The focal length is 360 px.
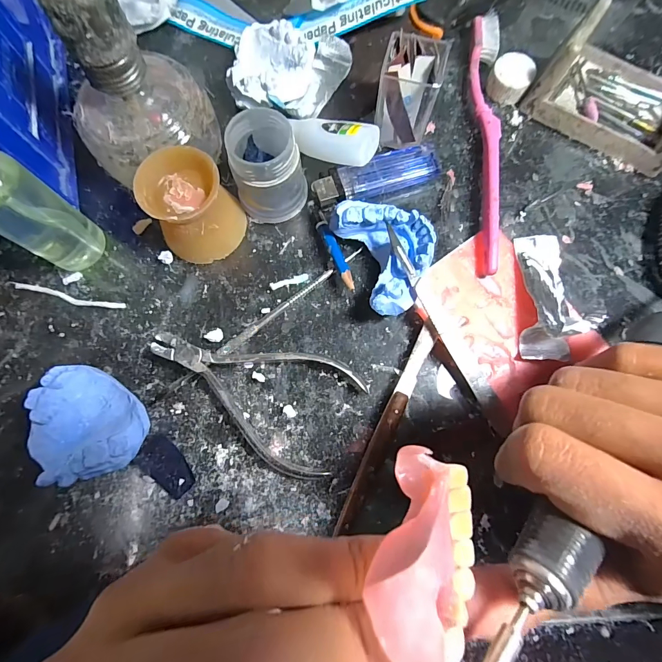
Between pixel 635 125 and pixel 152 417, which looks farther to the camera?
pixel 635 125

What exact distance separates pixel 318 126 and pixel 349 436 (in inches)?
7.42

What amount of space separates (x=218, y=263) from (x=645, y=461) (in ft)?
0.719

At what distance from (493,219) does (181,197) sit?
0.182 m

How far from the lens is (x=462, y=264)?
0.225m

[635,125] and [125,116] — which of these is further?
[635,125]

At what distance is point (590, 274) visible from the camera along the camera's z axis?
0.744 feet

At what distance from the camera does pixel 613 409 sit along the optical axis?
105mm

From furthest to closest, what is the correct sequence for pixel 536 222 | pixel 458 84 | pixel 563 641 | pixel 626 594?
pixel 458 84 → pixel 536 222 → pixel 563 641 → pixel 626 594

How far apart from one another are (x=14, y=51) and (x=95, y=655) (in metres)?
0.306

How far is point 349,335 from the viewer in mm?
220

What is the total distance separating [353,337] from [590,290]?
15.1cm

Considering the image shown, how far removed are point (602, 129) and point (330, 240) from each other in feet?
0.627

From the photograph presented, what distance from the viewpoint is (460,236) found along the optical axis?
231 mm

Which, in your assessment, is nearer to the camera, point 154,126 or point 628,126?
point 154,126

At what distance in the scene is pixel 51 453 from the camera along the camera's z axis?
18.7 centimetres

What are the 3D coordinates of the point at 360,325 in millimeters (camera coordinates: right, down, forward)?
(18, -3, 221)

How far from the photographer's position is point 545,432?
105mm

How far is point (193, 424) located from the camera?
0.680 feet

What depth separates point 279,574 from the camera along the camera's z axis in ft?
0.245

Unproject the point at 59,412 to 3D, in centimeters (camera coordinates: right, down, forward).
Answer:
(-14.5, 4.3, 19.2)

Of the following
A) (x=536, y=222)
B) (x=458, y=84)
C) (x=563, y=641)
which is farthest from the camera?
(x=458, y=84)

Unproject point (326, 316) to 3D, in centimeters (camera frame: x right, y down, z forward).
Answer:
(-0.3, -0.9, 22.1)
